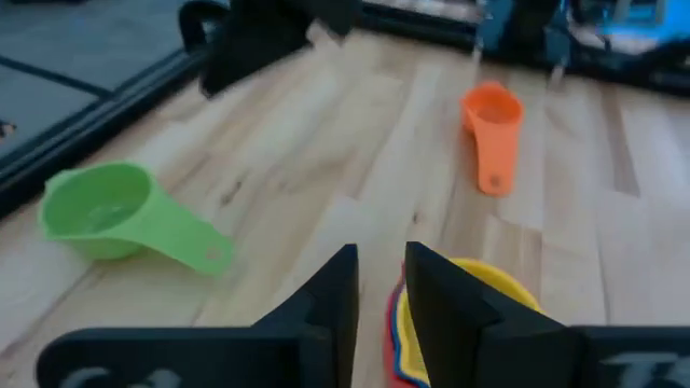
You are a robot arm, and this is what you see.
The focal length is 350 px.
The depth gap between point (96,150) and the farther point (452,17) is 21.0 centimeters.
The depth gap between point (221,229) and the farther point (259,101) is 11.9 centimeters.
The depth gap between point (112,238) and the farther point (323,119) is 15.8 centimeters.
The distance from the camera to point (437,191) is 31.8 centimeters.
